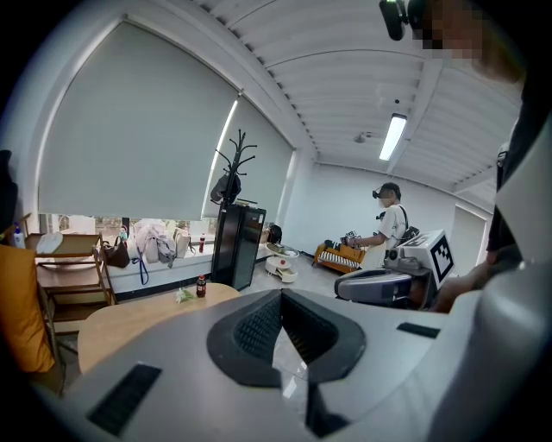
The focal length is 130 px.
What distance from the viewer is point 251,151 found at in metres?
1.824

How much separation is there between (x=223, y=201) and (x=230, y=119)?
3.824ft

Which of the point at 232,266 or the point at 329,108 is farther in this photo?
the point at 329,108

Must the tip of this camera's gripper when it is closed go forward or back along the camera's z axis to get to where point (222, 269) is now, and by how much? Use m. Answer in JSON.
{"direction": "forward", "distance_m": 1.191}

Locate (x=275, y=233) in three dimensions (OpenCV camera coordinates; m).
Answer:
(-0.038, 0.230, 2.636)

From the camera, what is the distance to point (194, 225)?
159.5 cm

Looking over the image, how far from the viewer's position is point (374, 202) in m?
2.750

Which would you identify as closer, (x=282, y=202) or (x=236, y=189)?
(x=236, y=189)

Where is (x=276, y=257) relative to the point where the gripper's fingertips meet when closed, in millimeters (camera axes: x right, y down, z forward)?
(-27, 619, 2301)

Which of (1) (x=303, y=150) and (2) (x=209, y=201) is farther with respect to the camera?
(1) (x=303, y=150)

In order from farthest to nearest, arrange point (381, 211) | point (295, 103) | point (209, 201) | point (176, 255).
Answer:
point (381, 211) → point (295, 103) → point (209, 201) → point (176, 255)

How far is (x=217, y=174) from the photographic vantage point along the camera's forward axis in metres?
1.539

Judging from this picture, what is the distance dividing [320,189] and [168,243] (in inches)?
136.35

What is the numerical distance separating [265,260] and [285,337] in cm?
167.5

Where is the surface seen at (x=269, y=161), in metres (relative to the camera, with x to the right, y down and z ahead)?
(-0.144, -1.101, 2.239)

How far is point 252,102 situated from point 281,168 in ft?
4.495

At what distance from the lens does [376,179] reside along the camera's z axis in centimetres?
273.8

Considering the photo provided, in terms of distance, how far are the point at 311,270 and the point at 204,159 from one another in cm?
273.8

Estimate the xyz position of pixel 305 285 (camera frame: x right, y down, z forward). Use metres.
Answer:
(0.477, 1.065, 2.044)

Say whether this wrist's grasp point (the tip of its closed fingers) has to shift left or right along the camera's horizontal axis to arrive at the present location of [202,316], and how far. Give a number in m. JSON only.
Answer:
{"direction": "left", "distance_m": 0.053}

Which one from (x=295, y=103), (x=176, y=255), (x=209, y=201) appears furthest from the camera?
(x=295, y=103)

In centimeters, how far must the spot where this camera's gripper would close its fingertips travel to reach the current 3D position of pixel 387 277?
15.5

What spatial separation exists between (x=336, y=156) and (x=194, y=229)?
3.688 m

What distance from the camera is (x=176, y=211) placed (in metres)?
1.226

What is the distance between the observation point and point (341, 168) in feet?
10.441

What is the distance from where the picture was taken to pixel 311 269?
270.8 centimetres

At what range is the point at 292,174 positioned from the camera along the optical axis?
2.846m
